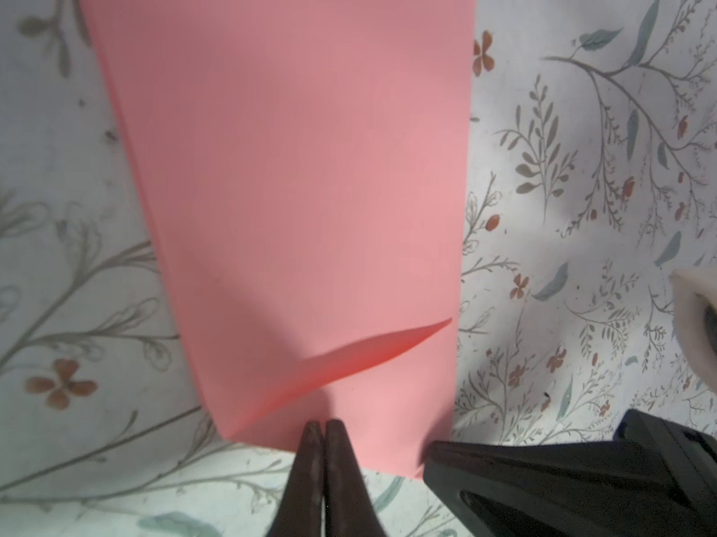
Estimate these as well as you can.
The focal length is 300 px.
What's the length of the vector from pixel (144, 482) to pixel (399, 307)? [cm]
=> 9.2 cm
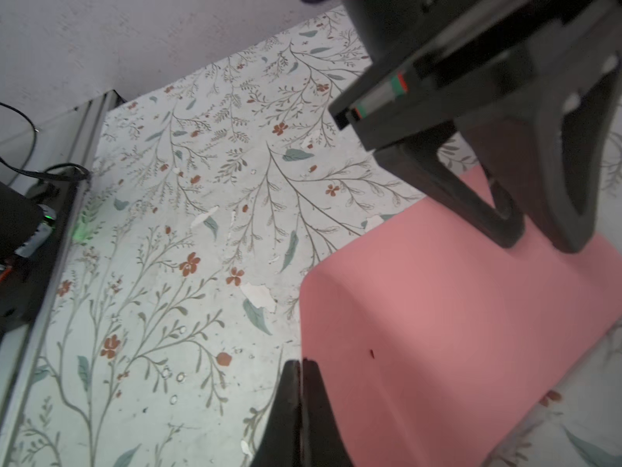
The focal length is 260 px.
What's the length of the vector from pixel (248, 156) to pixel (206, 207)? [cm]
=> 6.8 cm
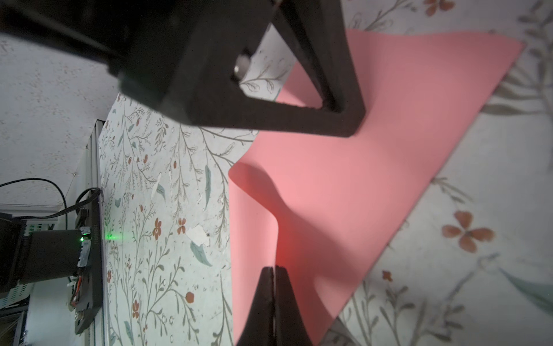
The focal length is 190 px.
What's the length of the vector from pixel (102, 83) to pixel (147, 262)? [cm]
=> 44.3 cm
